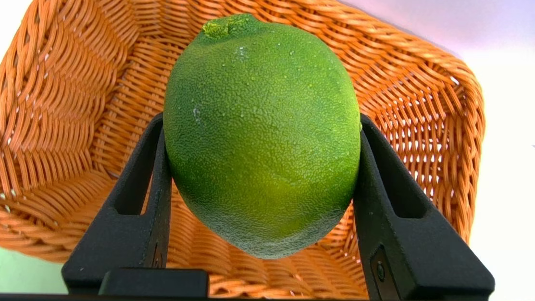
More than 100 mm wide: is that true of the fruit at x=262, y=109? No
